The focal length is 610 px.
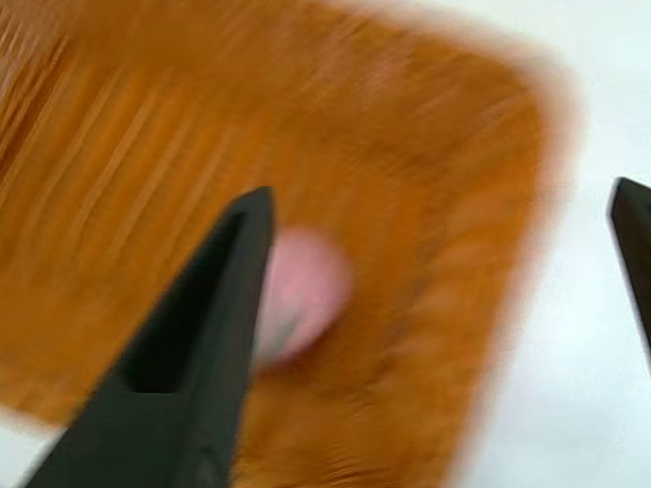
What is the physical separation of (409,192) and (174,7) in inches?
6.33

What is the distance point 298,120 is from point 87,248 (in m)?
0.143

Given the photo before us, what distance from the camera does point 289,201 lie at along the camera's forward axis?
356 mm

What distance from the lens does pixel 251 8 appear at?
303mm

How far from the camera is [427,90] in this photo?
0.299m

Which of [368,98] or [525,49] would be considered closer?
[368,98]

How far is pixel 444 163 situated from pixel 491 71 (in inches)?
2.77

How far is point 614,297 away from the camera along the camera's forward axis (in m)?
0.324

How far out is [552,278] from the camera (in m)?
0.330

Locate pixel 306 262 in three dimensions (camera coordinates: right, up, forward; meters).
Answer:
(-0.009, -0.010, 0.335)

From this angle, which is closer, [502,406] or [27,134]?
[502,406]

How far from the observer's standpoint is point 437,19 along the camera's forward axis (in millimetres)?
368

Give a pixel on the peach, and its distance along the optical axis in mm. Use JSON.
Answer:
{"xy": [300, 291], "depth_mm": 332}

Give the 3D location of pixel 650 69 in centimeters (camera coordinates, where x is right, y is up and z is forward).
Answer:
(19.6, 10.6, 34.5)

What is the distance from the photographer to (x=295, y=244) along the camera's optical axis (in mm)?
340

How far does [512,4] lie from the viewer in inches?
14.33

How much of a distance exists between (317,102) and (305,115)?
16 millimetres
